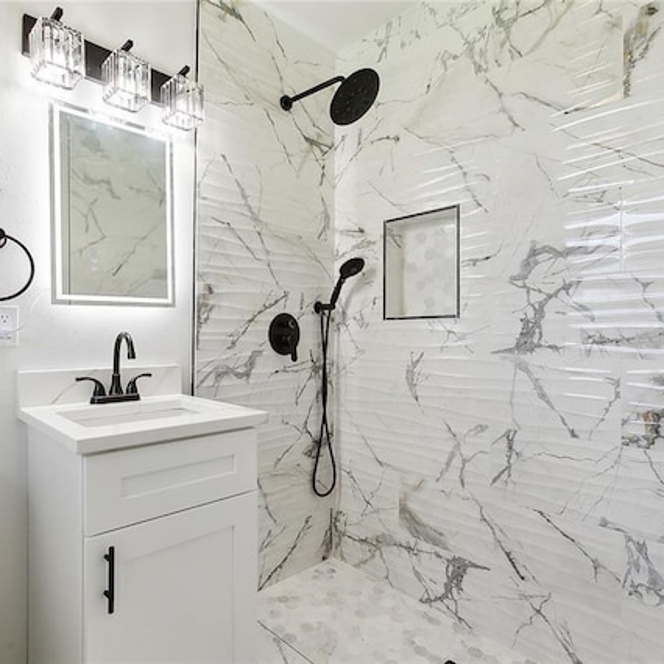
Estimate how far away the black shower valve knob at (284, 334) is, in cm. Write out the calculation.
Edges: (283, 312), (284, 356)
Actual span ≈ 19.6 cm
Span in pixels = √((284 - 283)² + (356 - 312)²) = 44 px
Focal length ≈ 450 px
Depth = focal length · actual span / span in pixels = 450 · 19.6 / 44 = 200.5 cm
